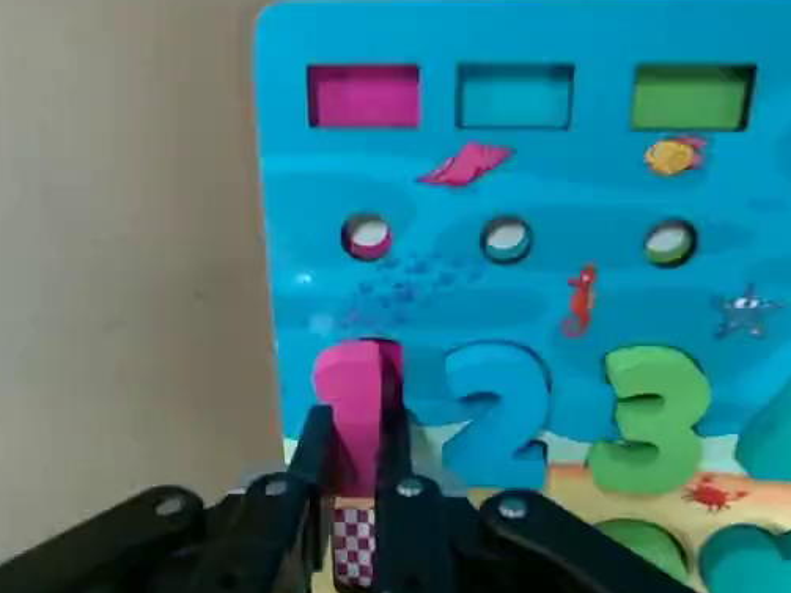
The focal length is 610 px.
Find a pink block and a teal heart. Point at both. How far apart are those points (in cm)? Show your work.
Pink block: pixel (357, 373), depth ≈ 14.1 cm
Teal heart: pixel (754, 570), depth ≈ 15.7 cm
Difference across the image ≈ 11.6 cm
Depth difference = 15.7 - 14.1 = 1.6 cm
Straight-line distance = √(difference across the image² + depth difference²) = √(11.6² + 1.6²) = 11.7 cm
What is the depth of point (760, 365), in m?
0.146
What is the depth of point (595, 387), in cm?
15.1
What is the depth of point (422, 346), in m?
0.151
